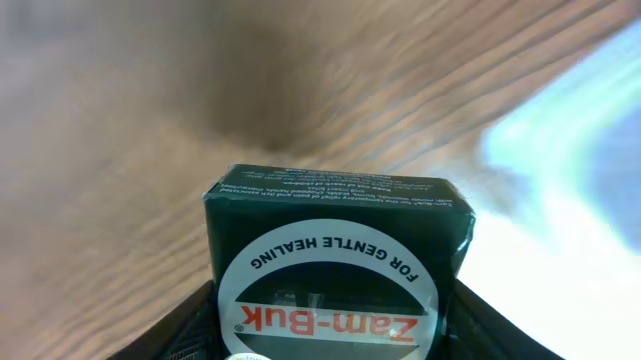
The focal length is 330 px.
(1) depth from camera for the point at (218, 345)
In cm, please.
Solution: around 8.7 cm
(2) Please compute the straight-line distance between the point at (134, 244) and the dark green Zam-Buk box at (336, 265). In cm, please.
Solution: around 22.1 cm
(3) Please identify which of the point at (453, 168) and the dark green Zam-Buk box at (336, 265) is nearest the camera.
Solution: the dark green Zam-Buk box at (336, 265)
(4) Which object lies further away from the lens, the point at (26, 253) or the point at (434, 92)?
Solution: the point at (26, 253)
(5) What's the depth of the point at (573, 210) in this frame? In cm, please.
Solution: around 19.6 cm
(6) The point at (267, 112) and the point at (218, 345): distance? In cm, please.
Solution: around 15.5 cm
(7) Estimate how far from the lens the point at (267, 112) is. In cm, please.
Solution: around 21.3 cm
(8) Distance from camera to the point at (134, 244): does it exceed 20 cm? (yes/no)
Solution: yes
